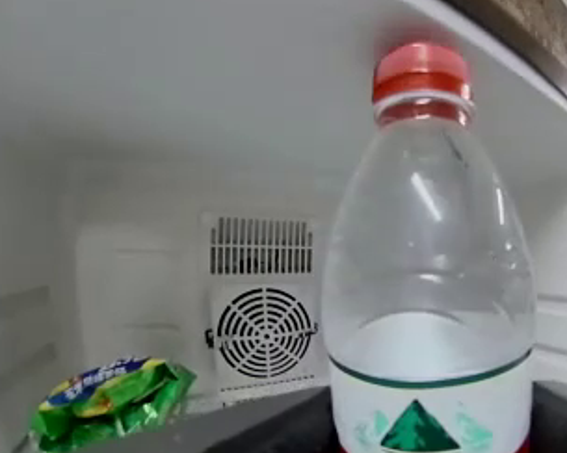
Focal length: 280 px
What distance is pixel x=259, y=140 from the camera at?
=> 18.5 centimetres
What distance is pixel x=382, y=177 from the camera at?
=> 6.3 centimetres
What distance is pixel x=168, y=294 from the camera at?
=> 24.5 centimetres
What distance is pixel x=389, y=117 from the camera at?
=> 7.0 centimetres
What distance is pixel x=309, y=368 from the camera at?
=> 25.6 centimetres
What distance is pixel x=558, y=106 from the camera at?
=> 8.2 centimetres
